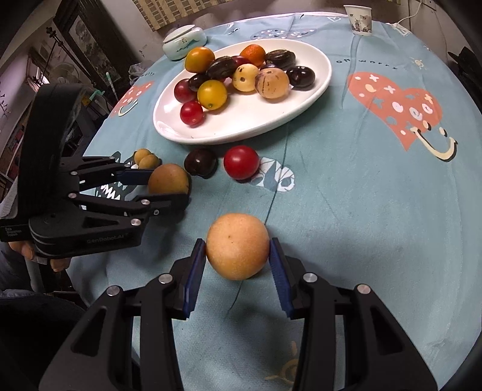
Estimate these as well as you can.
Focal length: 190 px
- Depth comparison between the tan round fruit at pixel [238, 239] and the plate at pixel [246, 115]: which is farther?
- The plate.
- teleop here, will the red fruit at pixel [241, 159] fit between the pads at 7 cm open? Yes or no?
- Yes.
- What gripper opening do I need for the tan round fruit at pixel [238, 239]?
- 3.9 cm.
